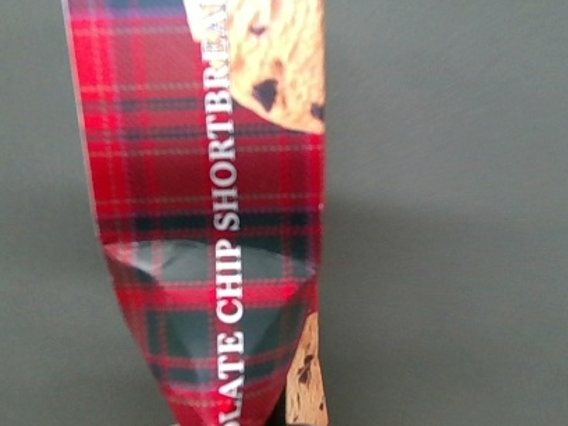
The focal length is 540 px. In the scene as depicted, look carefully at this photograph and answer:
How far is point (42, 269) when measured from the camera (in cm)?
19.5

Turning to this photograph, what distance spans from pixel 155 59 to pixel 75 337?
0.489 feet

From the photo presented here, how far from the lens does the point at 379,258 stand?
0.656 feet

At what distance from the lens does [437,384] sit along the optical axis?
0.690ft

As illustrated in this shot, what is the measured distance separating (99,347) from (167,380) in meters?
0.119

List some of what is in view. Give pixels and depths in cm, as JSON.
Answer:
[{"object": "box", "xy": [205, 171], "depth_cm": 8.5}]

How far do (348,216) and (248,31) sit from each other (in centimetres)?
12.2

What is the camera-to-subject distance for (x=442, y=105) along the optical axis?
19.1cm

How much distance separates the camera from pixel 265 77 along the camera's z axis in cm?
8.4

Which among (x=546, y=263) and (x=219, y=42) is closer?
(x=219, y=42)

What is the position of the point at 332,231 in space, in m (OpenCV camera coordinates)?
(0.017, 0.007, 0.197)

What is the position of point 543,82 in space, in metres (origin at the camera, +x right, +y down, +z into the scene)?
(0.092, -0.046, 0.191)

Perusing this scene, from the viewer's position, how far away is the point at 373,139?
0.631 ft

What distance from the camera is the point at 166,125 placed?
8.4 centimetres

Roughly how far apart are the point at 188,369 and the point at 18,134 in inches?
5.19

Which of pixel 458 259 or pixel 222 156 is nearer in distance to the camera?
pixel 222 156

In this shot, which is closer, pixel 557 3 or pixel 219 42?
pixel 219 42

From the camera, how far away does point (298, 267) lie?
9.3 centimetres
